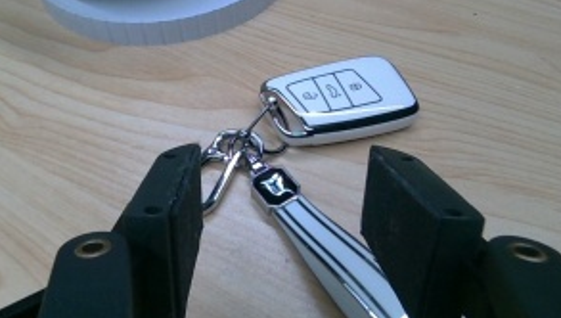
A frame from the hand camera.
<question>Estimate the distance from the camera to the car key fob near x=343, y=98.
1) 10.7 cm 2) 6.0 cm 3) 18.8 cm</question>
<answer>3</answer>
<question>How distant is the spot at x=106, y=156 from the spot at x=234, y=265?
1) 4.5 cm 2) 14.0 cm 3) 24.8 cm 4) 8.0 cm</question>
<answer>4</answer>
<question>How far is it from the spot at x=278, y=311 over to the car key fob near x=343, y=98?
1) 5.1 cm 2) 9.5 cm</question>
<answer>2</answer>
